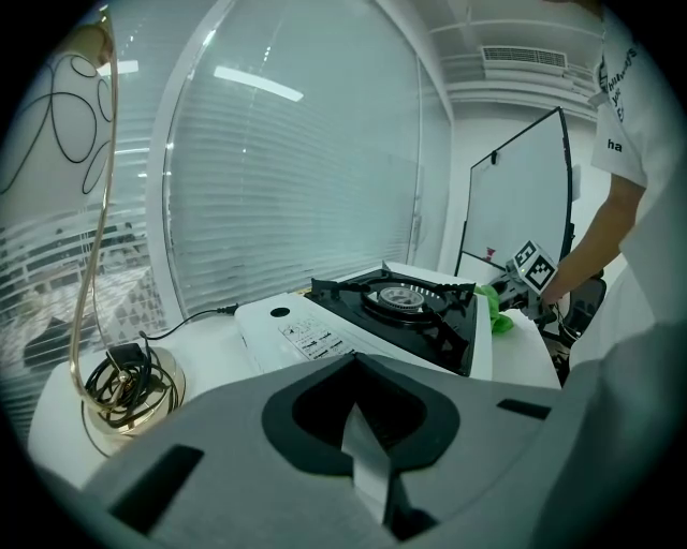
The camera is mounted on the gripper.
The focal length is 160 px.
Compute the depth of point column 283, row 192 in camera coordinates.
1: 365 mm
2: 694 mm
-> 1
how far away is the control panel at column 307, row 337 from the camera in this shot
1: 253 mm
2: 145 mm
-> 2
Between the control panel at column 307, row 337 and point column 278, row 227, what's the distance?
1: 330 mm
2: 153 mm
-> 1
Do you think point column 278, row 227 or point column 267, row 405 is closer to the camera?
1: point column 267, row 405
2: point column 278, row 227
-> 1
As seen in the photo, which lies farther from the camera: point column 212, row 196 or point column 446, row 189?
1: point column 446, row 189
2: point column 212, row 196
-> 1
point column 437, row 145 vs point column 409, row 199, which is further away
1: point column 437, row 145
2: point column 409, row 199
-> 1
